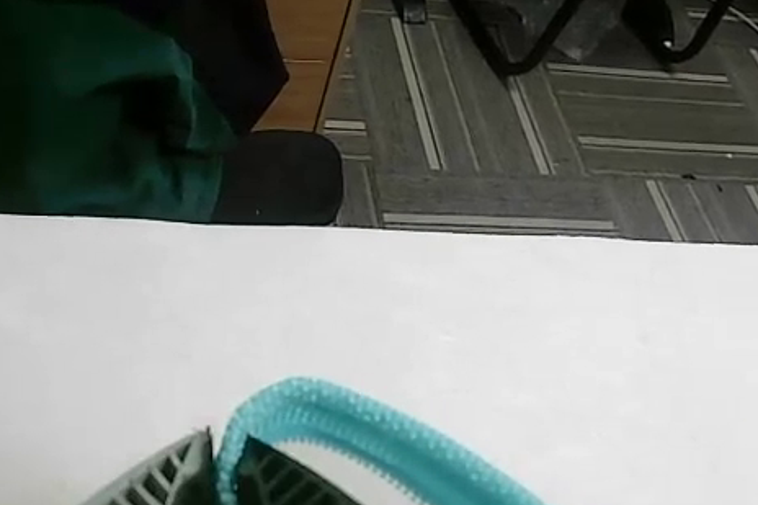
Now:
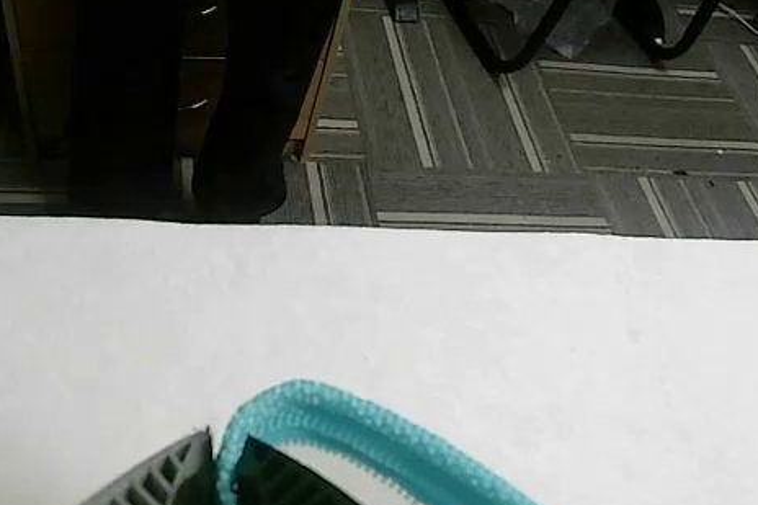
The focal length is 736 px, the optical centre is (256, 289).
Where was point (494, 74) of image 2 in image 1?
[502, 76]
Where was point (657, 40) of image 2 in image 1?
[666, 43]
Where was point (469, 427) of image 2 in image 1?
[475, 429]
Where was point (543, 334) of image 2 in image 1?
[550, 336]
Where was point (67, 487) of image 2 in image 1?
[71, 486]
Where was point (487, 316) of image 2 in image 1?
[494, 318]
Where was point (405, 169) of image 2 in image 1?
[412, 170]
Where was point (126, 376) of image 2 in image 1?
[131, 375]
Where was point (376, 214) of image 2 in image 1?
[382, 216]
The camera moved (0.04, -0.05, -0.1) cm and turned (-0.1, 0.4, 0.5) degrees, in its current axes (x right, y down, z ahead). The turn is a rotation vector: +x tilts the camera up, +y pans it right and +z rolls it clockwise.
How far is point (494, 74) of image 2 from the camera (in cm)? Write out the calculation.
Same point in image 1: (502, 76)
Lens distortion: small
With the camera's turn undone = (502, 76) rotated by (0.1, -0.4, -0.5) degrees = (495, 73)
Parallax in x = 495 − 494 = 1 px, too small to triangulate
Depth ≈ 165.7 cm
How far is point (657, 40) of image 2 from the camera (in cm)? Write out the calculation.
Same point in image 1: (666, 43)
Lens distortion: small
With the camera's turn undone = (666, 43) rotated by (0.1, -0.4, -0.5) degrees = (657, 39)
Parallax in y = 39 − 40 = -1 px, too small to triangulate
Depth ≈ 177.4 cm
